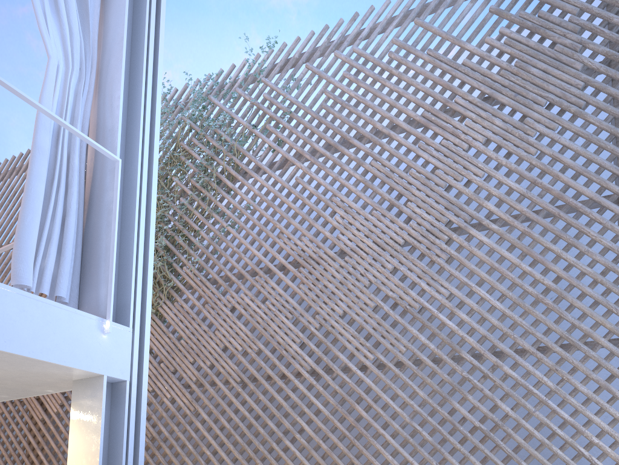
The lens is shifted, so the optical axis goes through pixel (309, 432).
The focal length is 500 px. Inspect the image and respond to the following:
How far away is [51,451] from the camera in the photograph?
4.13 meters

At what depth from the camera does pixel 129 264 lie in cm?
156

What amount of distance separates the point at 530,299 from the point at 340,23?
2349mm

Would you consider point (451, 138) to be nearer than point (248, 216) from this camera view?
Yes

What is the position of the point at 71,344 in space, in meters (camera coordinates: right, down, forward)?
(-0.65, -0.24, 1.35)

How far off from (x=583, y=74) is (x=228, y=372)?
267cm

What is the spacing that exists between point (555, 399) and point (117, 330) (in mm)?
3111

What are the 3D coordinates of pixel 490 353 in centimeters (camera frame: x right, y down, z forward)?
(101, -44, 278)

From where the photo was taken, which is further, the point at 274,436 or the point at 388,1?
the point at 274,436

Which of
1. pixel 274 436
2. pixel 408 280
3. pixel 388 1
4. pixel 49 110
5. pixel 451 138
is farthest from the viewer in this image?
pixel 274 436

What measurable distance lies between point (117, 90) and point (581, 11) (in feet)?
9.08

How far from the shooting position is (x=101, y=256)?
150 centimetres

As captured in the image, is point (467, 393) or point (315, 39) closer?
point (467, 393)

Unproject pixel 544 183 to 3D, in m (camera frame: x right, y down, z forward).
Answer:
(1.28, -1.36, 2.70)

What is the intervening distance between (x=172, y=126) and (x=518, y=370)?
3.29 meters

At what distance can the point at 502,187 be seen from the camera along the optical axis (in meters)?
3.90

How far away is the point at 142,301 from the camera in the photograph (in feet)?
5.23

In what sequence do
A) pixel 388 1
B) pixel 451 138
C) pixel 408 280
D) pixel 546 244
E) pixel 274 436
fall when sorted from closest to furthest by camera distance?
pixel 546 244
pixel 451 138
pixel 388 1
pixel 408 280
pixel 274 436

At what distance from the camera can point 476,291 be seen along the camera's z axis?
9.16 ft

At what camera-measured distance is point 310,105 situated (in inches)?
137

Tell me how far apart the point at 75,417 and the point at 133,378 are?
0.67ft

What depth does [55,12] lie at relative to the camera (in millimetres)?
1513

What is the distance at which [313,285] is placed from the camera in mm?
3238
